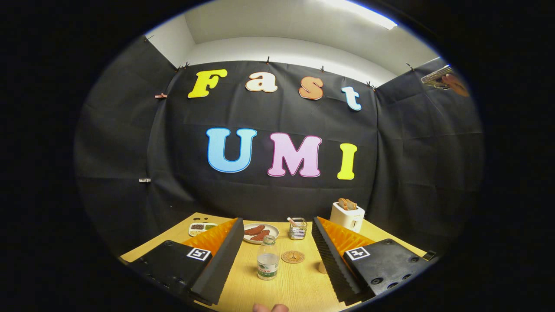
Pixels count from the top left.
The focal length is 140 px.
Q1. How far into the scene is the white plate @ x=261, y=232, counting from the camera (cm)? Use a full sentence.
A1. Looking through the camera, the white plate @ x=261, y=232 is about 61.7 centimetres away.

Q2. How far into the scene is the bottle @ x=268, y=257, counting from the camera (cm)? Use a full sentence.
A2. Looking through the camera, the bottle @ x=268, y=257 is about 28.9 centimetres away.

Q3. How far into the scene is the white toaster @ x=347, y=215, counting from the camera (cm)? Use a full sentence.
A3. Looking through the camera, the white toaster @ x=347, y=215 is about 56.8 centimetres away.

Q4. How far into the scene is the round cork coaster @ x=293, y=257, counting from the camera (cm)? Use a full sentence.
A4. Looking through the camera, the round cork coaster @ x=293, y=257 is about 41.8 centimetres away.

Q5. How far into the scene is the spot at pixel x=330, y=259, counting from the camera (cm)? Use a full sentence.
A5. Looking through the camera, the spot at pixel x=330, y=259 is about 7.3 centimetres away.

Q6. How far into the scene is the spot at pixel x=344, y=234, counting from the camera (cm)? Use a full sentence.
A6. Looking through the camera, the spot at pixel x=344, y=234 is about 9.9 centimetres away.

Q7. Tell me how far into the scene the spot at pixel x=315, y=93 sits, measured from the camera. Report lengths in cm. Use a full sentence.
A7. In this image, the depth of the spot at pixel x=315, y=93 is roughly 96.8 centimetres.

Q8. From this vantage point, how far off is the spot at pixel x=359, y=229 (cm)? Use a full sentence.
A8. The spot at pixel x=359, y=229 lies at roughly 56.3 centimetres from the camera.

